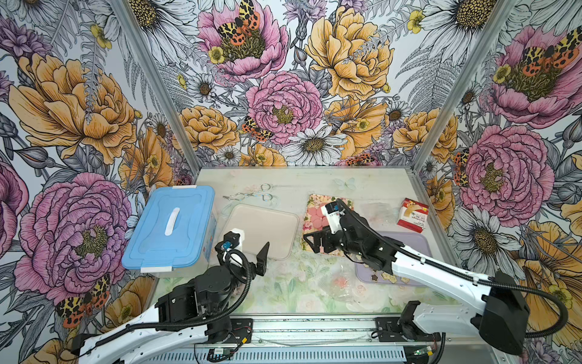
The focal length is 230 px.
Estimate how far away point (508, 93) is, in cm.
73.7
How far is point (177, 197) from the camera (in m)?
0.888
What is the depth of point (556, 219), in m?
0.601
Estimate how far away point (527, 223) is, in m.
0.678
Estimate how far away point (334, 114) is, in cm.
104.9
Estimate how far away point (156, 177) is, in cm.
93.2
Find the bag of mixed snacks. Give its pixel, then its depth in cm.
(338, 285), 81.0 cm
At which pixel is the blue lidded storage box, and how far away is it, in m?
(175, 235), 0.788 m
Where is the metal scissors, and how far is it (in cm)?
(264, 188), 115.6 cm
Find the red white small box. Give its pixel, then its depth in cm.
(413, 214), 100.2 cm
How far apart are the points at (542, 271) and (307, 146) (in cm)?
94.7
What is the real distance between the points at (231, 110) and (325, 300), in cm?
86.7
